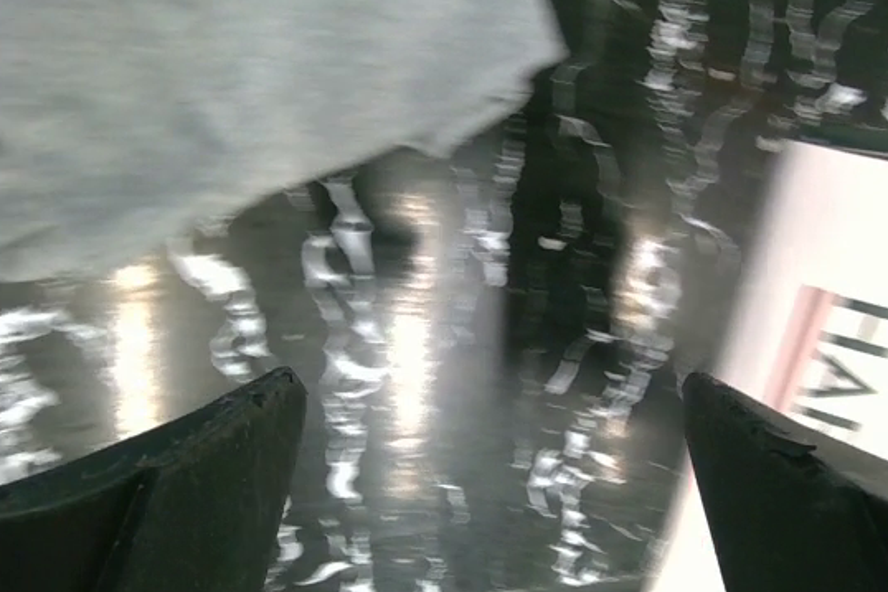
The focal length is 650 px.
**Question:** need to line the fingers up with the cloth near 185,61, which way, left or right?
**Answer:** Left.

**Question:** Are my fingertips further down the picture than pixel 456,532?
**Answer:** No.

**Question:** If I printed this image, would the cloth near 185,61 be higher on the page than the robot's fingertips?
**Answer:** Yes.

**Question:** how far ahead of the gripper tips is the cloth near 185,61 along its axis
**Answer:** 13.6 cm from the fingertips.

